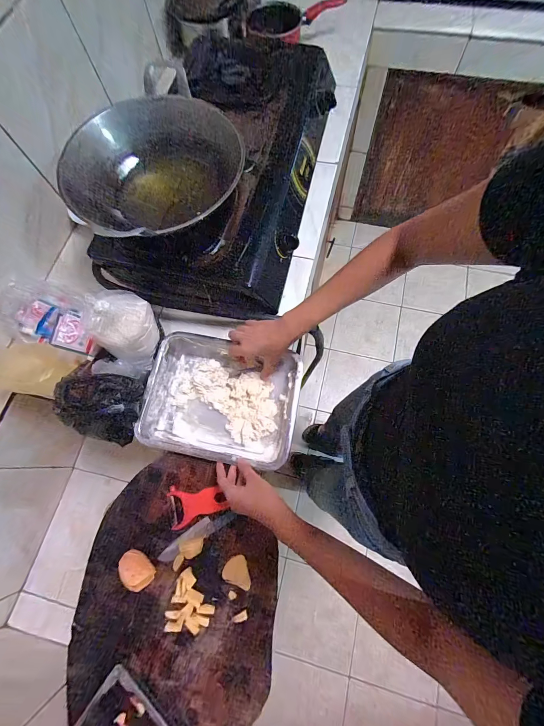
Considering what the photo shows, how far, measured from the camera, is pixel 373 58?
1045mm

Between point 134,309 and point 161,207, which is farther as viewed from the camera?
point 161,207

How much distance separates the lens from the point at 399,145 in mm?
1248

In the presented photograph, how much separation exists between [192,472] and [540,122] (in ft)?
5.200

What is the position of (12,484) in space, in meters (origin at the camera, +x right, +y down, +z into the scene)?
(-0.586, 0.274, 0.683)

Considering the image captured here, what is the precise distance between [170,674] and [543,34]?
1826 mm

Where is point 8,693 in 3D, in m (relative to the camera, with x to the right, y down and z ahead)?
(-0.495, 0.620, 0.568)

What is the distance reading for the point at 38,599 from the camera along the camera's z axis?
29.19 inches

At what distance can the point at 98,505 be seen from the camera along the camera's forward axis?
811mm

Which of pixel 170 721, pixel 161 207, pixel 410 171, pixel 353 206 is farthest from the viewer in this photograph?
pixel 353 206

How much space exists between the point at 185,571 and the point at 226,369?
1.129ft

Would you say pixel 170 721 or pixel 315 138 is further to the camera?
pixel 315 138

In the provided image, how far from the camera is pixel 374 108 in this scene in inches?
49.92

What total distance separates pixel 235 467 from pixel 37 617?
698 mm

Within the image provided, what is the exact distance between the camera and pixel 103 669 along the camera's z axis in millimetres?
446

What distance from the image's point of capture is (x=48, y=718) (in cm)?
53.4

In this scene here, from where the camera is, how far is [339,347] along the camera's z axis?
4.768ft

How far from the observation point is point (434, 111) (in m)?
1.105

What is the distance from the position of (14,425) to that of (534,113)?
71.28 inches

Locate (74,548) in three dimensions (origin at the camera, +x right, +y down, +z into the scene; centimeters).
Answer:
(-50.9, 47.8, 78.0)

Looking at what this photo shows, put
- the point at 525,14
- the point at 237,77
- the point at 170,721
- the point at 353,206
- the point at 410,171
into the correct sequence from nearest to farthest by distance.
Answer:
the point at 170,721 < the point at 237,77 < the point at 525,14 < the point at 410,171 < the point at 353,206

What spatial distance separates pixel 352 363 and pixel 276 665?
1.186 m

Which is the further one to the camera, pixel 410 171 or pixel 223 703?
pixel 410 171
